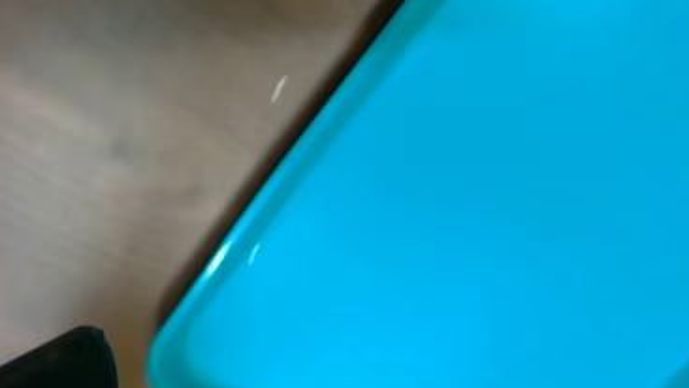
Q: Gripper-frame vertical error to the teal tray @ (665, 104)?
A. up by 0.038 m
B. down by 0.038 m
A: B. down by 0.038 m
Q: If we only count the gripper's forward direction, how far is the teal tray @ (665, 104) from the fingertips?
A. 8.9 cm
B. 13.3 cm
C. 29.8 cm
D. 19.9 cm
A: D. 19.9 cm
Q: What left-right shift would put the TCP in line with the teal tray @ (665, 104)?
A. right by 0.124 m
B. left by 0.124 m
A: A. right by 0.124 m
